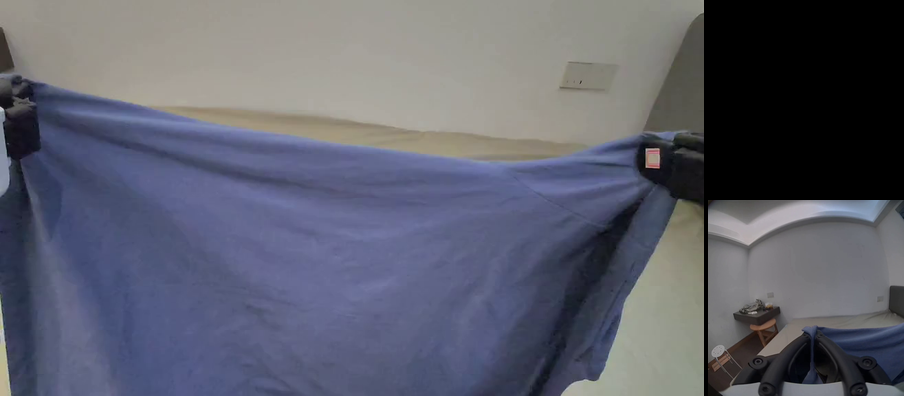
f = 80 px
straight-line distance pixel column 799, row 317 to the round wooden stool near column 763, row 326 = 679 millimetres
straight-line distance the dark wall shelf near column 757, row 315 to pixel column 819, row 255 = 1405 millimetres
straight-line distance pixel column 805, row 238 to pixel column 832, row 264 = 737 millimetres
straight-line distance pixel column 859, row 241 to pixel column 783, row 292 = 1760 millimetres
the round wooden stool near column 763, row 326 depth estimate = 963 millimetres
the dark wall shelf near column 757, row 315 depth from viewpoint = 1024 millimetres
